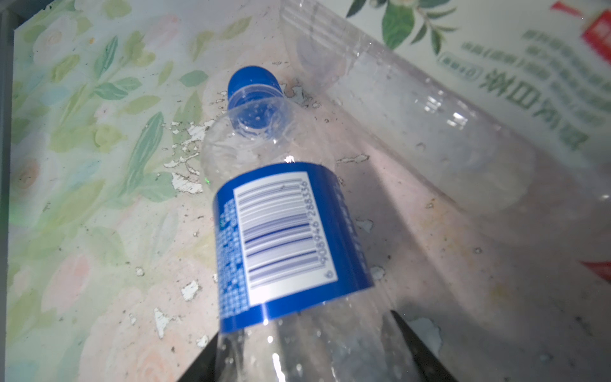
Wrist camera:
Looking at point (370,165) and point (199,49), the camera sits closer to point (370,165).
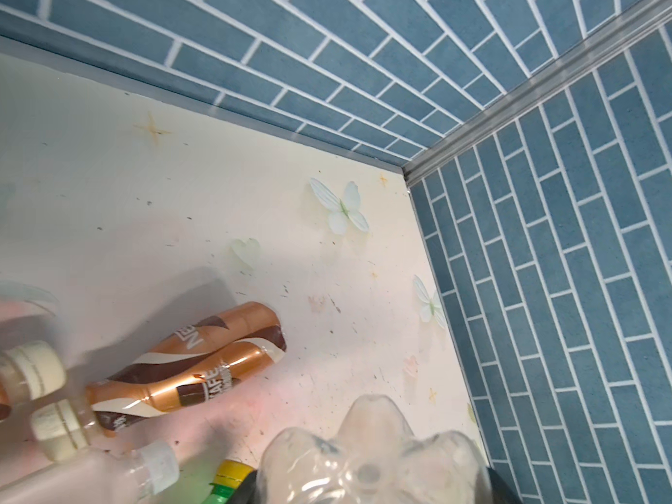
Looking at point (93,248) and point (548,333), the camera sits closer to point (93,248).
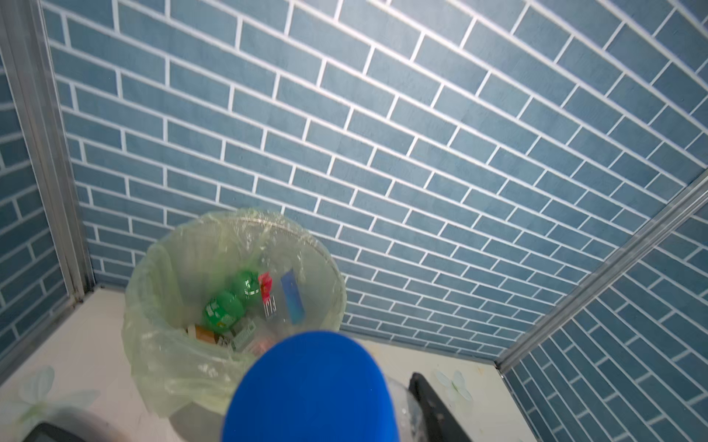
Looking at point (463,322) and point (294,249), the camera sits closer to point (294,249).
